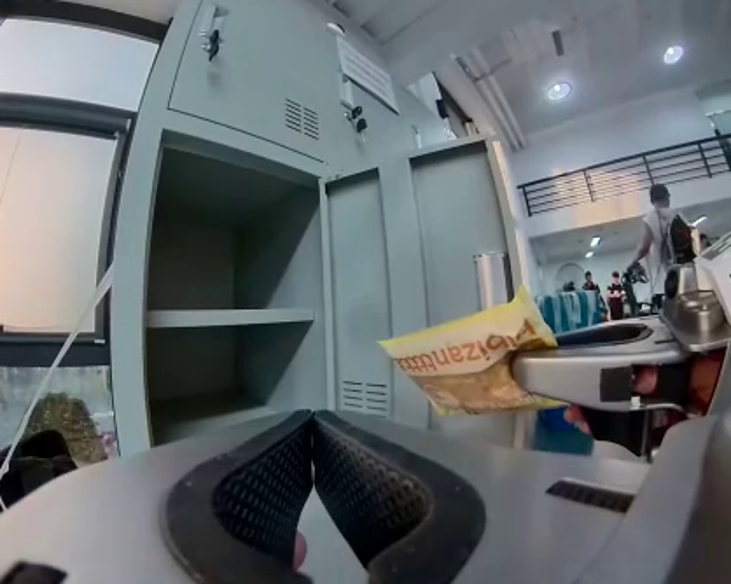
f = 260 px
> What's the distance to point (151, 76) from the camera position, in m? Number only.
0.192
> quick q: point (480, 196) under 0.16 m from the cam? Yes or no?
no
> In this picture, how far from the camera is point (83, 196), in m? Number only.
0.520
